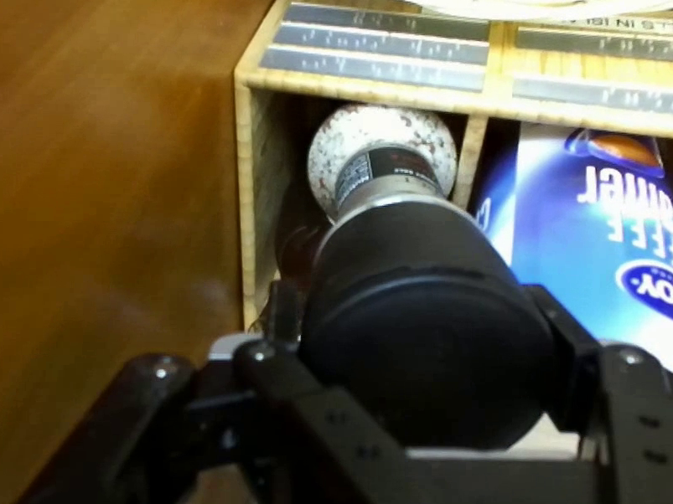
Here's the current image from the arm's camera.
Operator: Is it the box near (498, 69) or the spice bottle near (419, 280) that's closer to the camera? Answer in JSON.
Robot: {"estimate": "spice bottle"}
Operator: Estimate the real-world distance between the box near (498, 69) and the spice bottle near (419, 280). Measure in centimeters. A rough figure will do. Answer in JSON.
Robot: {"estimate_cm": 14}
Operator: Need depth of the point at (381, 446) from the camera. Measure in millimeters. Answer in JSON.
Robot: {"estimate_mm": 89}
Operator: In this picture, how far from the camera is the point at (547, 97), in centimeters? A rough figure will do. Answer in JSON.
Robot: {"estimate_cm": 23}
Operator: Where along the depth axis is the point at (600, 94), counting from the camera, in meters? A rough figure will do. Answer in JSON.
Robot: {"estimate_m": 0.23}
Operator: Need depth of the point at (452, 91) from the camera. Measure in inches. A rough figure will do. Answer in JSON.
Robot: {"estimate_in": 9}
